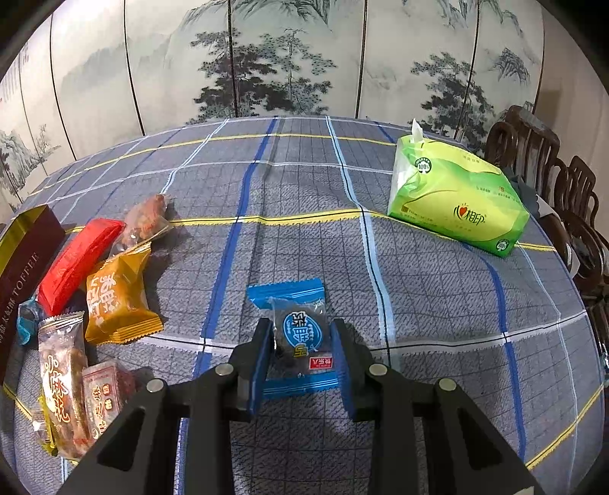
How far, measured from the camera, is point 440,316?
130 mm

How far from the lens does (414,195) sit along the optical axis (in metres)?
0.164

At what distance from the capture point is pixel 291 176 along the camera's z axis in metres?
0.234

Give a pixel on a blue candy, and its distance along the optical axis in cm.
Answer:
(298, 335), 10.5 cm

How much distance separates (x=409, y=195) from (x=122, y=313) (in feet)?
0.715

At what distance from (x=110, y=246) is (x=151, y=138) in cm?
40.1

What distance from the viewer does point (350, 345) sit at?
8.8 cm

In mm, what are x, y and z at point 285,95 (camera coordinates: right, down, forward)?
(-57, -644, 727)

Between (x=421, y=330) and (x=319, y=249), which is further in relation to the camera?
(x=319, y=249)

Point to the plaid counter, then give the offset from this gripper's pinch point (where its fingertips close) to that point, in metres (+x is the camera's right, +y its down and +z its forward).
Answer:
(438, 304), offset (0.091, -0.009, 0.006)

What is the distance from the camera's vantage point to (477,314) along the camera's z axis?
0.127m

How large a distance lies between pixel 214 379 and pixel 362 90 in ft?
3.366

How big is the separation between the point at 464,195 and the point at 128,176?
41.5 cm

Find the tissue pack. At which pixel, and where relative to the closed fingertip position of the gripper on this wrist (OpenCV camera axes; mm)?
(456, 198), offset (124, -88, 21)

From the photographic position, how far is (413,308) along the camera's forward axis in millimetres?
133

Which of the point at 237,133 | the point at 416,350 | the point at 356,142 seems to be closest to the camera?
the point at 416,350

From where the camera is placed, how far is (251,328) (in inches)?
5.01

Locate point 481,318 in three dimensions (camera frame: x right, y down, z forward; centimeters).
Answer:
(12.8, 3.9, 12.5)

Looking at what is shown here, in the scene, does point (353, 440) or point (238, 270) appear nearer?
point (353, 440)

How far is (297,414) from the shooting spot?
96mm
